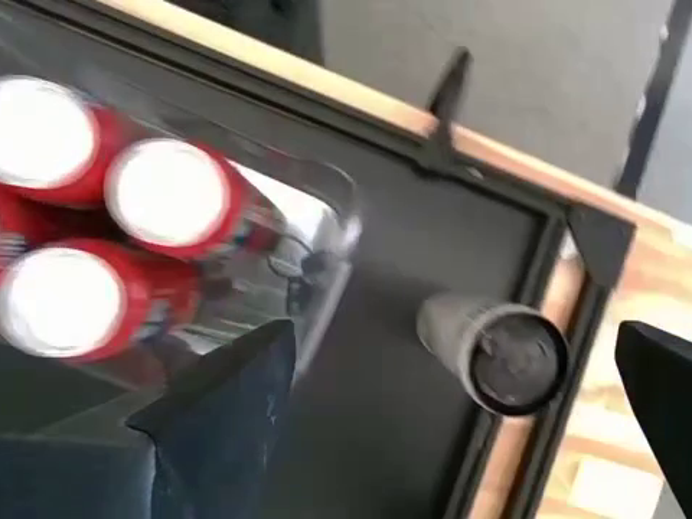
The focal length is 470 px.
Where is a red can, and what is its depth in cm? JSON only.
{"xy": [92, 296], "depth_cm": 23.2}
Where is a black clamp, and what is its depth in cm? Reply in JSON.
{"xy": [438, 163], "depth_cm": 37.0}
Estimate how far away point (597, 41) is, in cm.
125.3
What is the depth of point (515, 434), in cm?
39.6
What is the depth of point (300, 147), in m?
0.373
